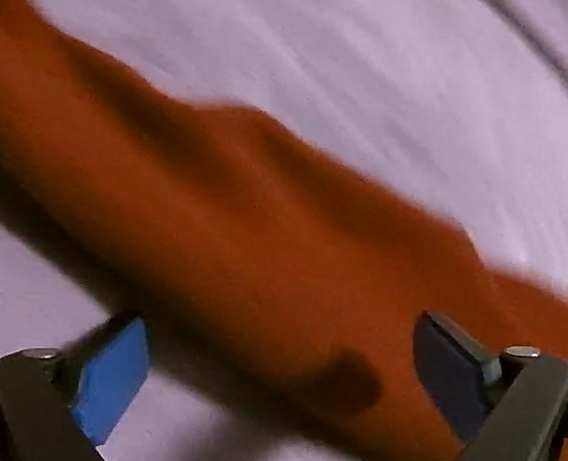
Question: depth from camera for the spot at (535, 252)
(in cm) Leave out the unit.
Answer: 33.7

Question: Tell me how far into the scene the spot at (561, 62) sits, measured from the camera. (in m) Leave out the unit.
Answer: 0.582

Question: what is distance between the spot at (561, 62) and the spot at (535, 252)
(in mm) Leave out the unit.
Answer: 336

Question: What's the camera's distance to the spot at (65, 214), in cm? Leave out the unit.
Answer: 15.0

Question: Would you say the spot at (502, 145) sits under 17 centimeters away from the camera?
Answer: No.

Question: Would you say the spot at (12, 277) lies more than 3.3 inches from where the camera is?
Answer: Yes.

